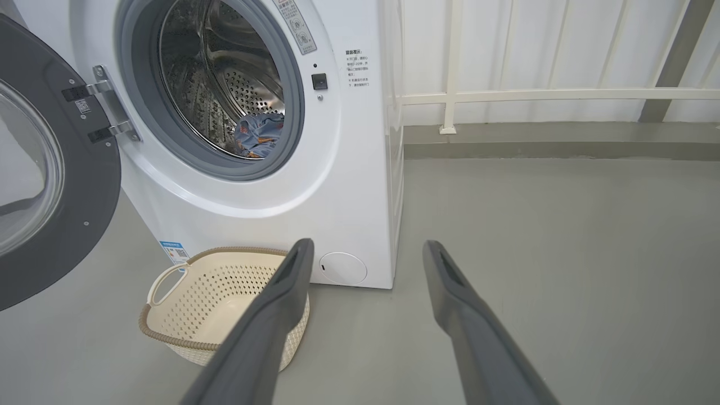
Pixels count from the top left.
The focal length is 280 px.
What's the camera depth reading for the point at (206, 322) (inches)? 24
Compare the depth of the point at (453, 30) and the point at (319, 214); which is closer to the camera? point at (319, 214)
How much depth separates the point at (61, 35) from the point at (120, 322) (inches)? 9
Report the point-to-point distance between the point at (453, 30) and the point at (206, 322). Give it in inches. 47
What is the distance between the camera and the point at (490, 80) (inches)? 44
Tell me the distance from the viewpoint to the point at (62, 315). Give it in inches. 27
